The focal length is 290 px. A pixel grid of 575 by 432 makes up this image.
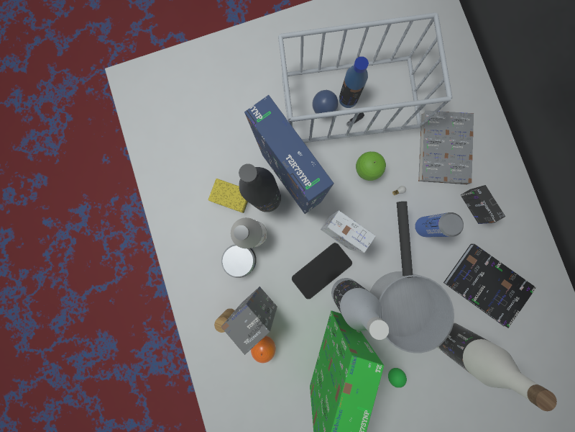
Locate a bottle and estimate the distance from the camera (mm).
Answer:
(259, 188), 538 mm

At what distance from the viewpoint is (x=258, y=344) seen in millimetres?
696

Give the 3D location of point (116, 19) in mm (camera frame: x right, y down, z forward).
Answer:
(-1054, -1214, 1794)

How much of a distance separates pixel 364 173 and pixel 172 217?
513 mm

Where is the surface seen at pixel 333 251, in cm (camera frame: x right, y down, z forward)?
(11.8, 9.2, 74.9)

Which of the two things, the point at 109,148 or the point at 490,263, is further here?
the point at 109,148

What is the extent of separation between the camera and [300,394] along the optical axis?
73.3cm

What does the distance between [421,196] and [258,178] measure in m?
0.479

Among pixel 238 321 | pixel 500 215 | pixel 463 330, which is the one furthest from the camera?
pixel 500 215

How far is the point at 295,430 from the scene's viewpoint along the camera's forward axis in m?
0.727

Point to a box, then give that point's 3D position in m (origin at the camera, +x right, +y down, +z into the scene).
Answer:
[288, 155], at (0.002, -0.105, 0.500)

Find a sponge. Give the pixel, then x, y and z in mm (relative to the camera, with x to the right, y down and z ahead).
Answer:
(228,196), at (-153, -51, 748)

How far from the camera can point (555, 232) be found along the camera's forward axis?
0.747m

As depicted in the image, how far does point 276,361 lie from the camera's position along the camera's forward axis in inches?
29.18

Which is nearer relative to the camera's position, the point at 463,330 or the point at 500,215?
the point at 463,330

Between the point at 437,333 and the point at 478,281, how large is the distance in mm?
175

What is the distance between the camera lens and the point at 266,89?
796 millimetres

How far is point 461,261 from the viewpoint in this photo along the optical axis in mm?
738

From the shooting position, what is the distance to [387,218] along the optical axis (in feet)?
2.490

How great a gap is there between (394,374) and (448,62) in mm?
819
